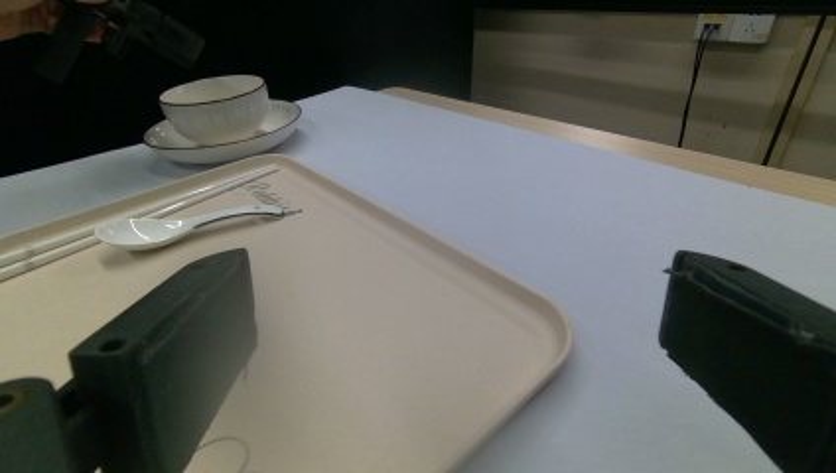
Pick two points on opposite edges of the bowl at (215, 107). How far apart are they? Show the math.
Real size ≈ 10.5 cm
Edges: (168, 118), (270, 101)
Size in the image = √((270 − 168)² + (118 − 101)²) = 103 px
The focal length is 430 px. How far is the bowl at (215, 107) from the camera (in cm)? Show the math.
Distance = focal length × real size ÷ size in the image = 430 × 10.5 ÷ 103 = 43.8 cm
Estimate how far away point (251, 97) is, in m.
0.454
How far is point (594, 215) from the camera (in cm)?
33.1
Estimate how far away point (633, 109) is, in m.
1.426
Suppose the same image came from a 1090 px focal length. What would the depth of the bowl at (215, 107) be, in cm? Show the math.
Distance = focal length × real size ÷ size in the image = 1090 × 10.5 ÷ 103 = 111.1 cm
